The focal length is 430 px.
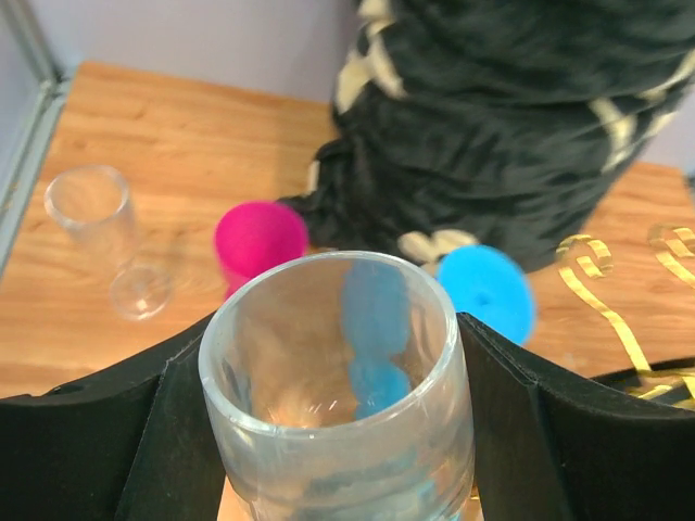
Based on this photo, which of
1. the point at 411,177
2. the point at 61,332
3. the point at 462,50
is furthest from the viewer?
the point at 61,332

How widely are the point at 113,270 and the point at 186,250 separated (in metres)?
0.085

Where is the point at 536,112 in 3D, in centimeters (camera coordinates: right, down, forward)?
(14.8, -12.3, 34.0)

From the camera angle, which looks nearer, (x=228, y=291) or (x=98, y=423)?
(x=98, y=423)

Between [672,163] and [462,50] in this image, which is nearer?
[462,50]

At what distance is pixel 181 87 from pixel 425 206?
43.9 centimetres

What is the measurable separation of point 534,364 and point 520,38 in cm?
28.9

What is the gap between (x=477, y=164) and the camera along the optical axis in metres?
0.386

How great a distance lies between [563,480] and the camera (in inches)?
2.78

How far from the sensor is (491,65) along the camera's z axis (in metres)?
0.326

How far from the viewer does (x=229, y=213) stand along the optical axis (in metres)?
0.388

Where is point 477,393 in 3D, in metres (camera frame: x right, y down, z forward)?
(0.035, 0.037, 0.120)

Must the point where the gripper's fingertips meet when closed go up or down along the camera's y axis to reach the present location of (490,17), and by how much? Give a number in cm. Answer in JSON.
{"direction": "up", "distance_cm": 19.7}

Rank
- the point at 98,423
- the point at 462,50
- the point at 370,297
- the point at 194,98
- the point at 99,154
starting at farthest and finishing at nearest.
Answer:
the point at 194,98 > the point at 99,154 > the point at 462,50 > the point at 370,297 > the point at 98,423

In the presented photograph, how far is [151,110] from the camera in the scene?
60.4 cm

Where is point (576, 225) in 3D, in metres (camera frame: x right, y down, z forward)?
(0.256, -0.045, 0.486)

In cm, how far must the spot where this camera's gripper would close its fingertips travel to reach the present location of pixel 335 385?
3.2

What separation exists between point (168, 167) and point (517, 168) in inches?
17.56

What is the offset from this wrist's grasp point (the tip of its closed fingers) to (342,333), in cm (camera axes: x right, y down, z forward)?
(-0.3, 0.7, 0.5)

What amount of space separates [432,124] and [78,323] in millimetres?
431

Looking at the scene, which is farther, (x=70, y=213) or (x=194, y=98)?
(x=194, y=98)

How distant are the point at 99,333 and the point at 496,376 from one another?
486 millimetres

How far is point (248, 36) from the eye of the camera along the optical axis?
0.583 meters

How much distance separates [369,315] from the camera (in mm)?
149

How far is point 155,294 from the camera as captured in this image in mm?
500

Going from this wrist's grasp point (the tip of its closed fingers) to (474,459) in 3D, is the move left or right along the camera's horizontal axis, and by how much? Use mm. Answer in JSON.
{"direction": "right", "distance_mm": 35}

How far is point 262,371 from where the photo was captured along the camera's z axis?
13.9 cm
